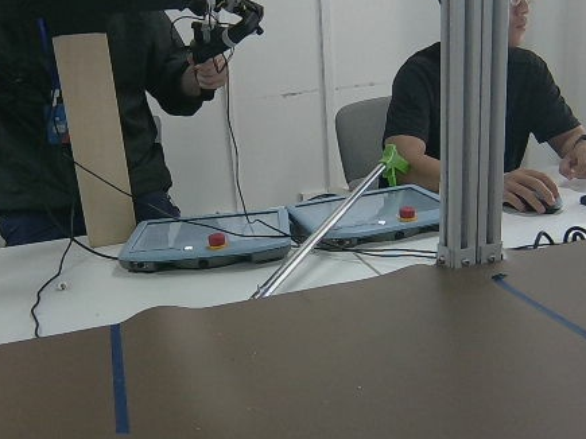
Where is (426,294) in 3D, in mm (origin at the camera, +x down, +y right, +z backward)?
(78, 139, -662)

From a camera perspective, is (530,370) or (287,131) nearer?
(530,370)

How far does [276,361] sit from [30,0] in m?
0.852

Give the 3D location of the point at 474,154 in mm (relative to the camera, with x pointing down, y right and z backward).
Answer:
(-70, 194, -680)

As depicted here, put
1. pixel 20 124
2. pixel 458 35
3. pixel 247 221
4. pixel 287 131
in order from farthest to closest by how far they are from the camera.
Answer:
1. pixel 287 131
2. pixel 20 124
3. pixel 247 221
4. pixel 458 35

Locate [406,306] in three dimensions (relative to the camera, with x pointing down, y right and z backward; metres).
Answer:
(0.088, 0.114, -0.637)

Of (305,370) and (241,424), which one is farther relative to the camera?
(305,370)

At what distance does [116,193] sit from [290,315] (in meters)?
0.690

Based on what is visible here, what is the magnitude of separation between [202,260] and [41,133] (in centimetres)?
58.2

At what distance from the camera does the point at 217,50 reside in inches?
48.76

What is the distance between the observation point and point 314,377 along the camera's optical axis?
0.520 m

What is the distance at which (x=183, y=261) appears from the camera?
1.053 m

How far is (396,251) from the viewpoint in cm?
108.7

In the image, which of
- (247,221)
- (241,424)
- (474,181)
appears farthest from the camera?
(247,221)

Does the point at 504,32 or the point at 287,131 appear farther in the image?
the point at 287,131

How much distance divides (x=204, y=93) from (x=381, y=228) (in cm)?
62.8

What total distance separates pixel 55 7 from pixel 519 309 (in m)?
0.915

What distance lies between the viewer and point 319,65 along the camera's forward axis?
2.711 m

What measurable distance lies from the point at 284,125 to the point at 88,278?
177.8 centimetres

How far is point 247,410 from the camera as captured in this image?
481mm

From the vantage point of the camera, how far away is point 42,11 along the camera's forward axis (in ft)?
3.557

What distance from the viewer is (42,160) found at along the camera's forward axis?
1.388m

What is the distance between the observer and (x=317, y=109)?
276.0 centimetres
